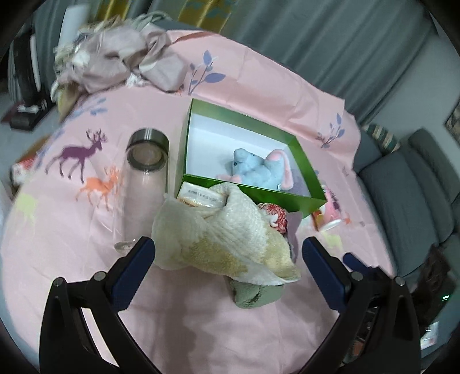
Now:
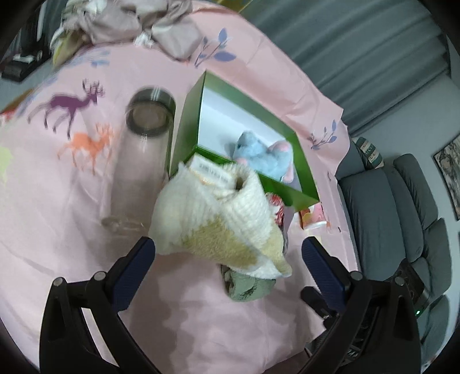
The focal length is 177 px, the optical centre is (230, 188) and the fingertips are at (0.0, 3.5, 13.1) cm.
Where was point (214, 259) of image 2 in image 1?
[210, 270]
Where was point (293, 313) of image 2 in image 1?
[314, 317]
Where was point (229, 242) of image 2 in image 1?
[218, 254]
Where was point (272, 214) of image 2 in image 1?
[269, 223]
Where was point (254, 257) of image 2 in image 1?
[244, 265]
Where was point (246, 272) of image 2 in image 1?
[245, 280]
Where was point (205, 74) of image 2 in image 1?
[191, 102]
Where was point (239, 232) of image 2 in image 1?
[225, 244]
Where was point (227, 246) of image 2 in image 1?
[217, 258]
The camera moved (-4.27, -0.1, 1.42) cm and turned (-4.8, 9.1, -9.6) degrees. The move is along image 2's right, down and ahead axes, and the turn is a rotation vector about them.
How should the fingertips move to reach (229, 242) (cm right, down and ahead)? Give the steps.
Same point in image 1: (218, 254)
Lens distortion: small
Without the rotation = (218, 254) rotated by (4.8, -9.1, 9.6) degrees = (180, 234)
Shift in x = 180 - 229 = -49 px
Pixels from centre = 180 - 230 = -50 px
Depth = (focal length * move right - pixels from centre * move ahead) / shift = (177 * (-4.27) - (-50) * 1.42) / (-49) = (-755.79 - (-71)) / (-49) = -684.79 / (-49) = 14.0 cm
Right of the camera: about -0.1 cm
Down from the camera: about 4.5 cm
From the fingertips = (right, down, depth) - fingertips = (-0.1, 4.5, 14.0) - (0.0, 3.5, 13.1) = (-0.1, 1.0, 0.9) cm
If I closed now, would that point be between the fingertips? maybe
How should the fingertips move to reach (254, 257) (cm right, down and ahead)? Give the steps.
Same point in image 1: (244, 265)
Lens distortion: small
Without the rotation = (244, 265) rotated by (4.8, -9.1, 9.6) degrees = (204, 247)
Shift in x = 204 - 254 = -50 px
Pixels from centre = 204 - 230 = -26 px
Depth = (focal length * move right - pixels from centre * move ahead) / shift = (177 * (-4.27) - (-26) * 1.42) / (-50) = (-755.79 - (-36.92)) / (-50) = -718.87 / (-50) = 14.4 cm
Right of the camera: about 2.0 cm
Down from the camera: about 6.0 cm
From the fingertips = (right, down, depth) - fingertips = (2.0, 6.0, 14.4) - (0.0, 3.5, 13.1) = (2.0, 2.5, 1.3) cm
If I closed now, would that point be between the fingertips? no
